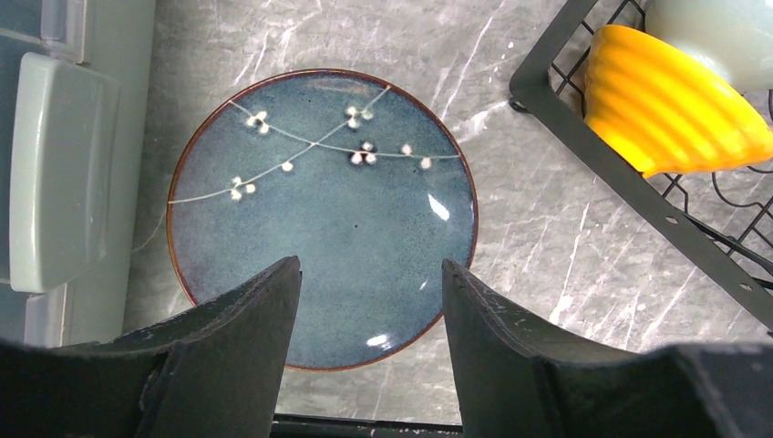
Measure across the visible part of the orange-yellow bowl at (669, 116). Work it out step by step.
True size ~ 10.8 cm
Edges: (591, 45), (729, 168)
Size in the image = sqrt((729 - 591)**2 + (168 - 45)**2) = 185 px
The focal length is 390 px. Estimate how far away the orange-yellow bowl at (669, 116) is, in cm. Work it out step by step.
Distance from the camera = focal length * true size / size in the image = 390 * 10.8 / 185 = 22.8 cm
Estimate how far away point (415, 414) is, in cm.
34.4
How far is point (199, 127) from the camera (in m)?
0.247
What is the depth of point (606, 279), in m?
0.349
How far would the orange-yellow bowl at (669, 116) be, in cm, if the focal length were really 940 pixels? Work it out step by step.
Distance from the camera = focal length * true size / size in the image = 940 * 10.8 / 185 = 54.9 cm
